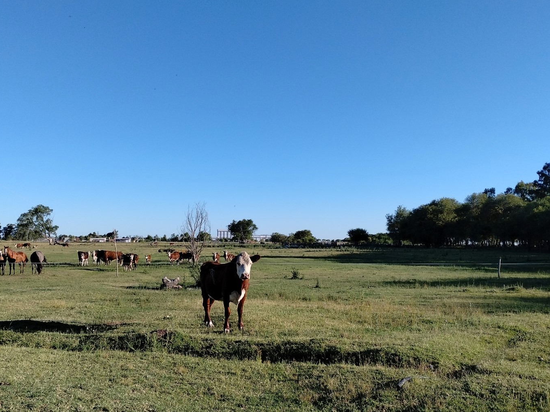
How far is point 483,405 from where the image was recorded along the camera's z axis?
546 cm

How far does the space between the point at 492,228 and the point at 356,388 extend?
7641 centimetres

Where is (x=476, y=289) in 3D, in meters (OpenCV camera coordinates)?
(9.69, 4.02, 18.97)

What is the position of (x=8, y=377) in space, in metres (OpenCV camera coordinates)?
(-4.37, 2.81, 6.31)

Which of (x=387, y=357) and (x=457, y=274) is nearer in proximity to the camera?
(x=387, y=357)

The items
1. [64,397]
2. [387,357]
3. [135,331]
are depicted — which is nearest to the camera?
[64,397]

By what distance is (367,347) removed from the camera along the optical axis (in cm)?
816

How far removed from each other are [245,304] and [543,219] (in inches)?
2151

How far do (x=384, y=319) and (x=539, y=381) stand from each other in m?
5.60

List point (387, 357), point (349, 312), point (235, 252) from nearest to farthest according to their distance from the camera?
1. point (387, 357)
2. point (349, 312)
3. point (235, 252)

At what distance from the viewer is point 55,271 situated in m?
30.1

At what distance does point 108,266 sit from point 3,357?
30.8m

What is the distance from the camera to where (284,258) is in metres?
47.8

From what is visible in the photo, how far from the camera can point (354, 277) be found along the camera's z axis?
26.3 metres

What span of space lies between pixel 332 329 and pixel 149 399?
18.6 feet

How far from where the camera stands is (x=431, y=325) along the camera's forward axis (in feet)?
35.4

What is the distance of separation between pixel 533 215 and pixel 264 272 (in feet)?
154

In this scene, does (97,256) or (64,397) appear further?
(97,256)

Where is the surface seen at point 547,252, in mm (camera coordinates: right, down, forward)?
(39672, 6808, 57835)

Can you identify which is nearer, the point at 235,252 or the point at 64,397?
the point at 64,397

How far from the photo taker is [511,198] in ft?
244

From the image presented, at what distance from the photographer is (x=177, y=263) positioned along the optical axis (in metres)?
38.9

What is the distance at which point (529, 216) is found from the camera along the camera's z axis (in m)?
57.9
